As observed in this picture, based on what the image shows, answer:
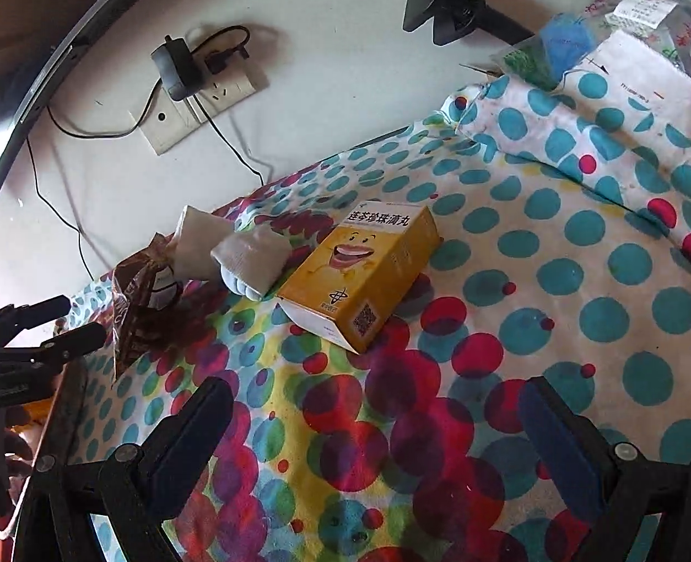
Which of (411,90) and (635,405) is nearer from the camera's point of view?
(635,405)

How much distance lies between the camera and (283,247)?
24.1cm

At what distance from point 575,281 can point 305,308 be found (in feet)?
0.43

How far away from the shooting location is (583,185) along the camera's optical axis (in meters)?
0.17

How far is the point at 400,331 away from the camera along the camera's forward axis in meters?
0.17

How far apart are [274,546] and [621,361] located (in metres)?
0.17

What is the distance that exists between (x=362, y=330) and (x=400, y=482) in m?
0.07

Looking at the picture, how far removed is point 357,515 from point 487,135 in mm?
253

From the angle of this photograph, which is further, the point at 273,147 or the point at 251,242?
the point at 273,147

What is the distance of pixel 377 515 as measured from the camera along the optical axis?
107 millimetres

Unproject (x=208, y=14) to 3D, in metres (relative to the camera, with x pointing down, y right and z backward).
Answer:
(-0.309, -0.169, -0.282)

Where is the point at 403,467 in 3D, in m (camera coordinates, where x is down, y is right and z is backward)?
(0.074, 0.021, -0.118)

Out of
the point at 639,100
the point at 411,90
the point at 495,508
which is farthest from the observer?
the point at 411,90

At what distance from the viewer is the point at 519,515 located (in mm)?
84

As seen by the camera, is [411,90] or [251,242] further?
[411,90]

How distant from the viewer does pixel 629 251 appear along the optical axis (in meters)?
0.13

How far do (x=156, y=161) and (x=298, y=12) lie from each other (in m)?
0.28

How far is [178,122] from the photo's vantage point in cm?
36.6

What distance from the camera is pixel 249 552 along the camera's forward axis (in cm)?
11.4

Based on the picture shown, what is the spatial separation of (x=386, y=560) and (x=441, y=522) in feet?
0.08

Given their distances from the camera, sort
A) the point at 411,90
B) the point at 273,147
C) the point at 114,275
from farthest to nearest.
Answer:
the point at 273,147 → the point at 411,90 → the point at 114,275

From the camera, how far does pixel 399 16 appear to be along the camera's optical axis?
11.41 inches

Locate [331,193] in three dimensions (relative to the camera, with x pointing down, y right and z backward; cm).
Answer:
(-8.5, -1.4, -32.1)
